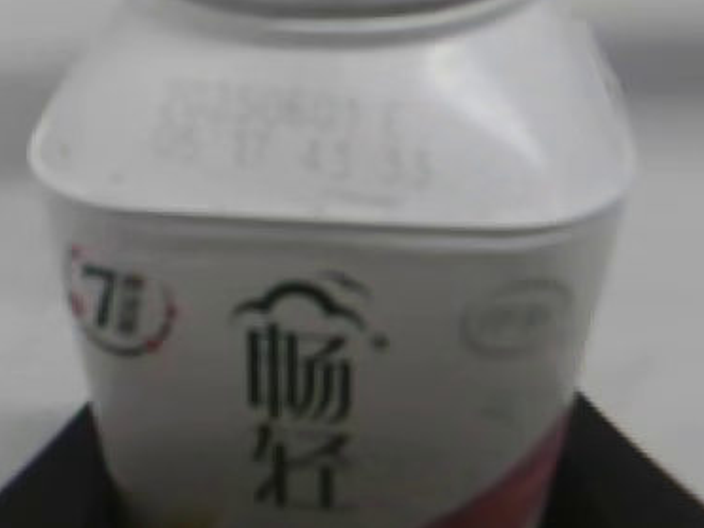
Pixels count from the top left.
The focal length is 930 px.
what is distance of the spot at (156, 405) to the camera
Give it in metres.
Close to 0.082 m.

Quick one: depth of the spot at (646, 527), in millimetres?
Depth: 84 mm.

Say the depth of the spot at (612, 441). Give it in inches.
Roughly 3.9 in from the viewpoint.

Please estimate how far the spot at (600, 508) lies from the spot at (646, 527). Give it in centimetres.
It's about 0.5 cm.

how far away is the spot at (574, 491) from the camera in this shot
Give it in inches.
Looks like 3.7 in.

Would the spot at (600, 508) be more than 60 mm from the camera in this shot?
yep

